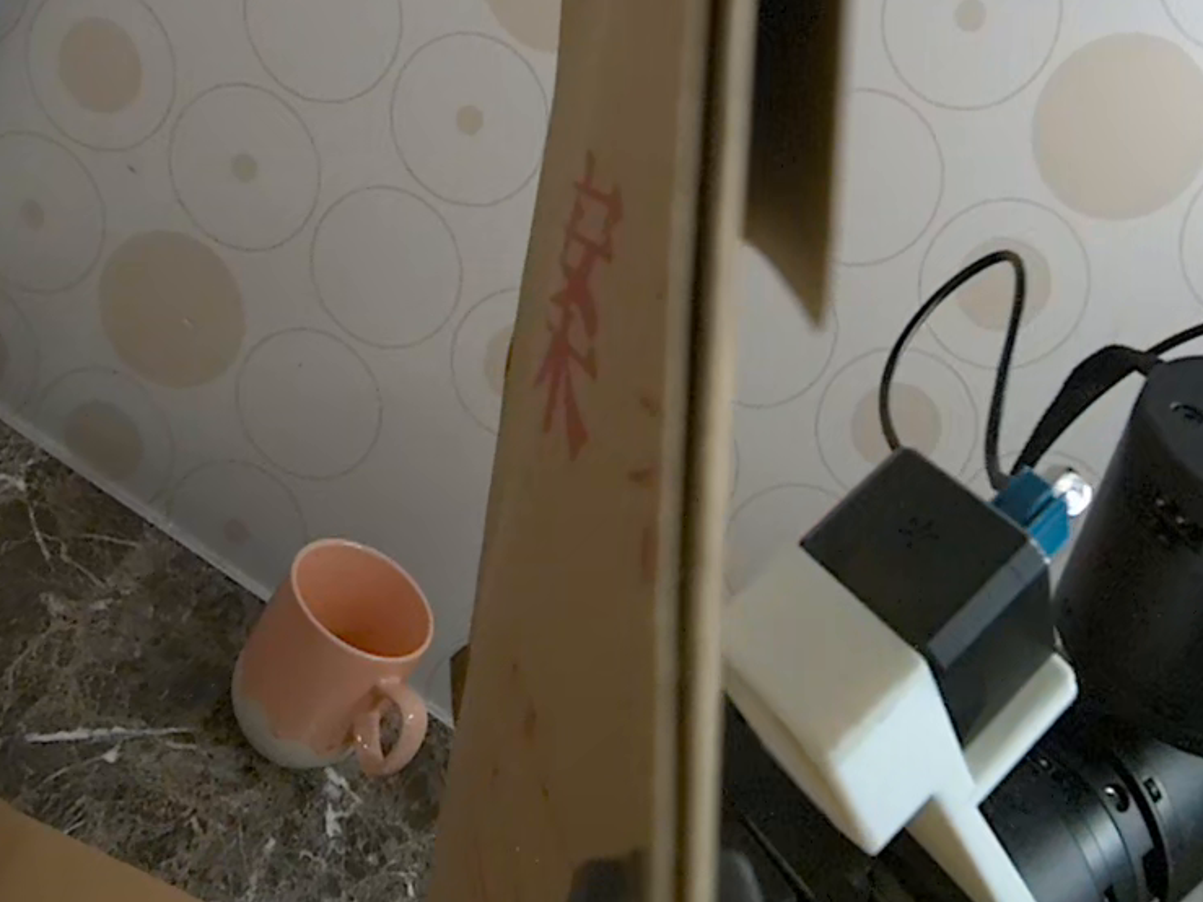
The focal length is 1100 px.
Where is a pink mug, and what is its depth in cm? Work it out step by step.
Location: (305, 676)
Edges: (245, 645), (417, 664)
Apparent size = √((417 - 245)² + (664 - 645)²) = 173 px
Actual size ≈ 10.0 cm
Depth = focal length · actual size / apparent size = 1100 · 10.0 / 173 = 63.6 cm
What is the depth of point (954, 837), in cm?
17.6
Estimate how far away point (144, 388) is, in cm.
77.5
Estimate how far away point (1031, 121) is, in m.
0.672
